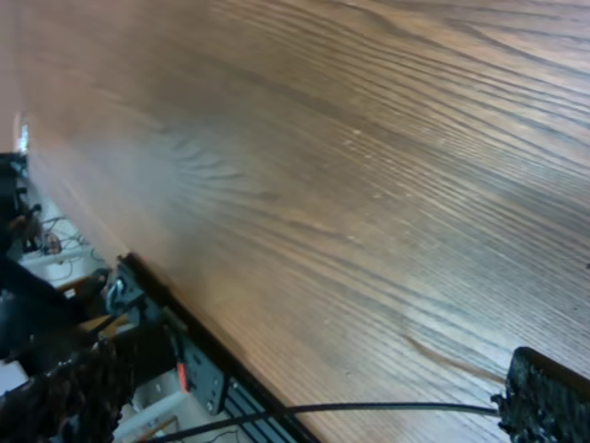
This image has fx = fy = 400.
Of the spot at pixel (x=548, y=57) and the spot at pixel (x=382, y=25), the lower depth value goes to the spot at pixel (x=548, y=57).
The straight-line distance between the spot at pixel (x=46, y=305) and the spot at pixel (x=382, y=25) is 78.4 inches.
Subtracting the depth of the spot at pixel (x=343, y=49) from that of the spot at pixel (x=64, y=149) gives 15.3 inches.
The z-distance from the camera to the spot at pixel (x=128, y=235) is 22.5 inches.
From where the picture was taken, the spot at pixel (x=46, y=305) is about 71.3 inches away.
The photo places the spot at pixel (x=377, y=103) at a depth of 10.8 inches.
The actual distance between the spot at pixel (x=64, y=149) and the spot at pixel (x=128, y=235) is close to 8.8 inches.
